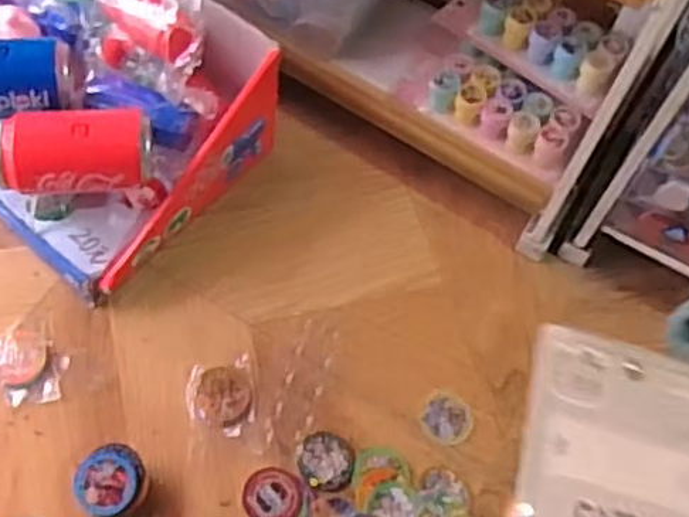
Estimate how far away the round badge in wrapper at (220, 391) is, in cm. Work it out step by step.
Opposite edges: (238, 357), (238, 436)
Actual size ≈ 6.6 cm
Size in pixels = 436 − 357 = 79 px
Focal length ≈ 860 px
Distance = focal length × actual size / size in pixels = 860 × 6.6 / 79 = 71.8 cm
